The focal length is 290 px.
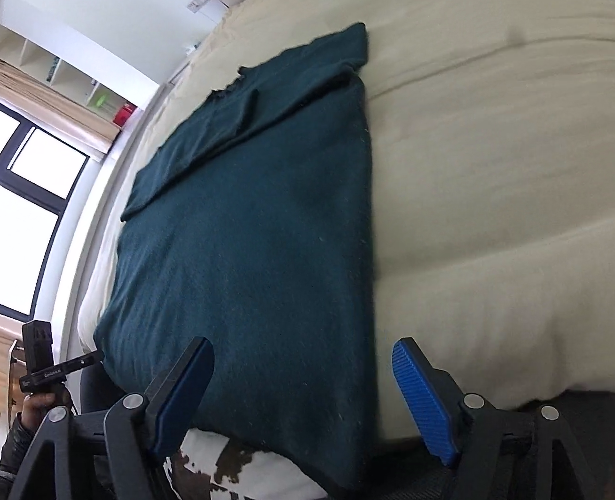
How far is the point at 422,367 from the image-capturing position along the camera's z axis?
85mm

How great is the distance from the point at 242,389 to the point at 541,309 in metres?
0.197

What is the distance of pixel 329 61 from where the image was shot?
11.55 inches

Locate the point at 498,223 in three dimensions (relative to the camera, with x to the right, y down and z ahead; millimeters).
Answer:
(100, -15, 130)

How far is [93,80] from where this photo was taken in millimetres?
1632

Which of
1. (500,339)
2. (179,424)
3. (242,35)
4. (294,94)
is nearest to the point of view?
(179,424)

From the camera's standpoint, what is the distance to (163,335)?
269mm

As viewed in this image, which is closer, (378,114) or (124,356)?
(378,114)

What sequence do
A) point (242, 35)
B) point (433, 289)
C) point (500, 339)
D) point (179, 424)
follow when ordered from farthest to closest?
point (242, 35) > point (433, 289) > point (500, 339) > point (179, 424)

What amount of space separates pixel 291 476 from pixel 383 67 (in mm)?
409

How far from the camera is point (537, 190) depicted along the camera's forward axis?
120 mm

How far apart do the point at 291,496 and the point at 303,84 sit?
0.445m

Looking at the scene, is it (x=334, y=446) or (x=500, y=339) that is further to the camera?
(x=334, y=446)

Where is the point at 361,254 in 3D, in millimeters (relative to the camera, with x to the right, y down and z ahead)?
(32, 2, 172)

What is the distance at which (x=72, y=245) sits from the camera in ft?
5.293

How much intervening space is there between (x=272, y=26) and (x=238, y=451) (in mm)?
792

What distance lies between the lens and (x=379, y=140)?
20.0 cm

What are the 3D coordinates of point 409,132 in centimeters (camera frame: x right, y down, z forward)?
(7.2, -8.4, 18.6)

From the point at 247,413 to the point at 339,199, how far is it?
0.562 ft

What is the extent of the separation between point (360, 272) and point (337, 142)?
116 millimetres

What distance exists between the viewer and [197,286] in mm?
264

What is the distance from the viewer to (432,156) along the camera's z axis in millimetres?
168

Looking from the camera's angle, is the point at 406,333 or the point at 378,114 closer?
the point at 406,333
